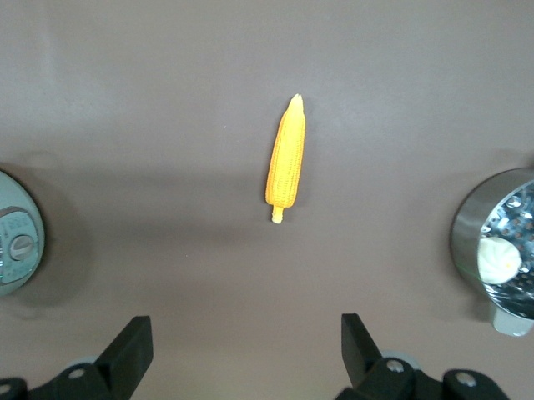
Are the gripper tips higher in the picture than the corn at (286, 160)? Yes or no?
no
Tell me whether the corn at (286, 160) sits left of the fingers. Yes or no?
no
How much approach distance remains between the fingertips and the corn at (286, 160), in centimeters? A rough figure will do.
35 cm
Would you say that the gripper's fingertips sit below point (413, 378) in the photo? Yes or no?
no
